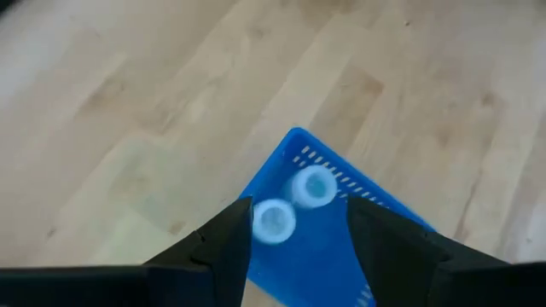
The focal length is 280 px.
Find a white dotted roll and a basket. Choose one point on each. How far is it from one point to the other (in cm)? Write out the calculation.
White dotted roll: at (274, 222), depth ~ 19.6 cm
Basket: at (305, 271), depth ~ 24.8 cm
Gap in the image plane ~ 6.4 cm
Depth gap = 24.8 - 19.6 = 5.2 cm
Distance = sqrt(gap in the image plane**2 + depth gap**2) = sqrt(6.4**2 + 5.2**2) = 8.2 cm
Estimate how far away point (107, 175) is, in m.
0.242
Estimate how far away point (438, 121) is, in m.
0.308
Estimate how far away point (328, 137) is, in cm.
28.3
